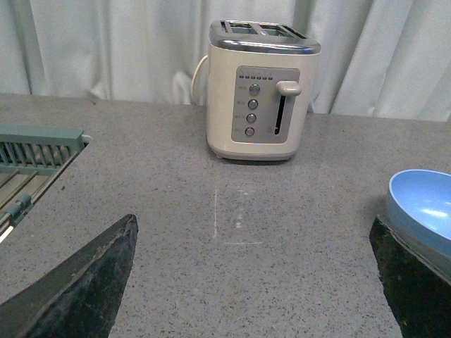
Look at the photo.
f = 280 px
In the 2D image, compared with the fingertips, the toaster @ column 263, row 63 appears higher.
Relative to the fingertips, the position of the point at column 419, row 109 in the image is higher.
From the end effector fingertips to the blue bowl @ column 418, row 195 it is 38 cm.
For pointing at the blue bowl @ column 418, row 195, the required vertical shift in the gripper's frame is down.
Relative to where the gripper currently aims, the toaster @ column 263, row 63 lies 4 cm to the right and 1 cm up.
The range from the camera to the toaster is 37 cm.
